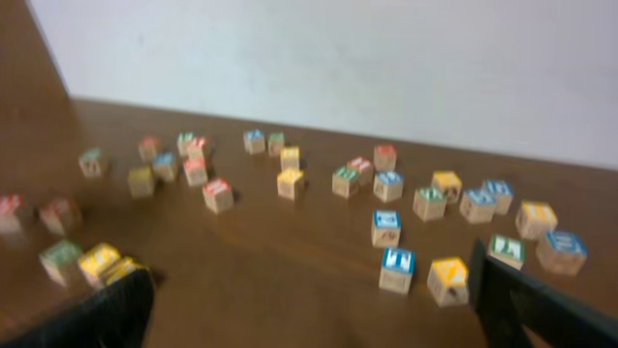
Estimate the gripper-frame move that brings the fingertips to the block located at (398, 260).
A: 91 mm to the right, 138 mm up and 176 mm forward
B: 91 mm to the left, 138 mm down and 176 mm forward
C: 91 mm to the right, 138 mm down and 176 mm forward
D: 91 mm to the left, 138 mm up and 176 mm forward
C
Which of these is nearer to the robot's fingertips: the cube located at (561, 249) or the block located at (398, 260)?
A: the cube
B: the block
B
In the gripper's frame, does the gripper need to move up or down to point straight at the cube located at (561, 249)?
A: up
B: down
B
